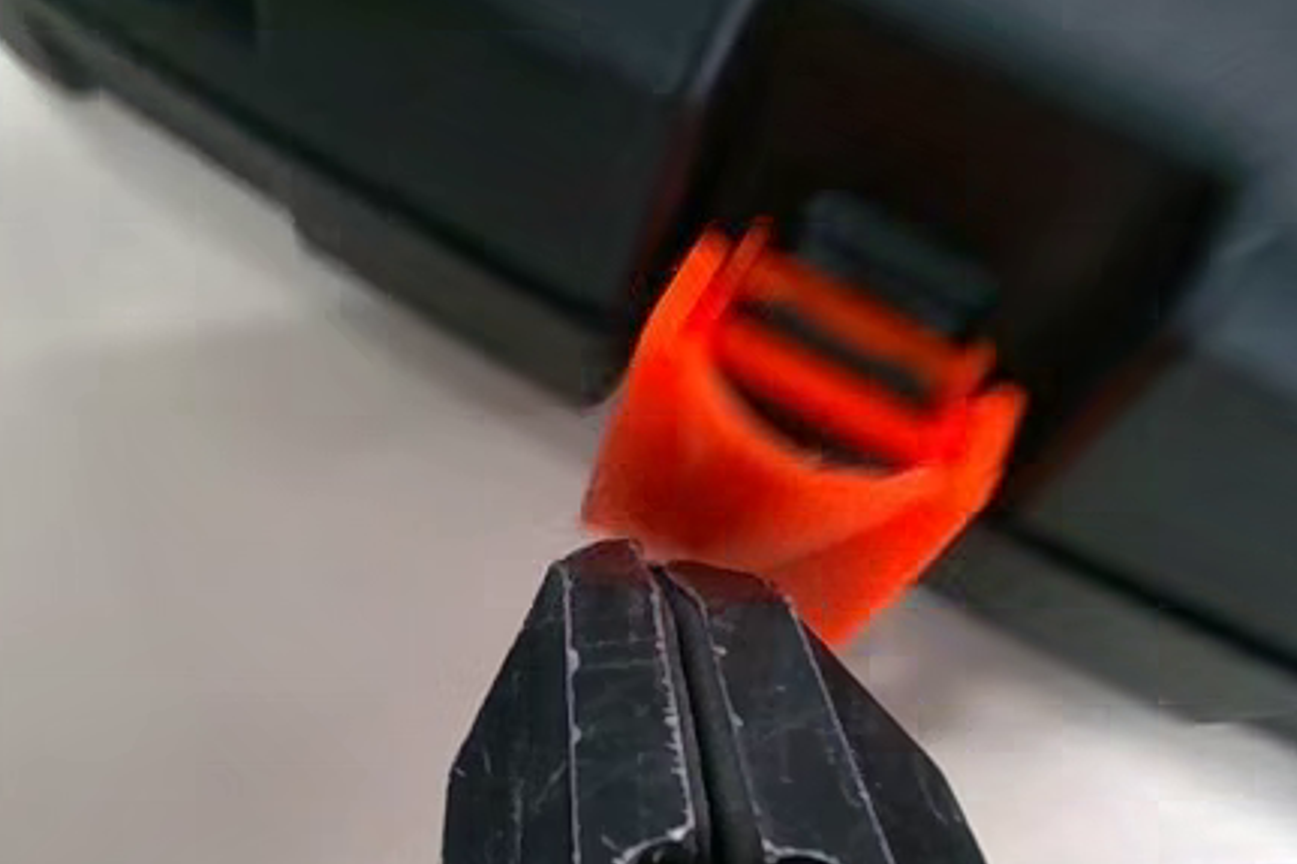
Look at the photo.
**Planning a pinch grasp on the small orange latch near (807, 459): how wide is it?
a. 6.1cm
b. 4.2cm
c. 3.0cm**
c.

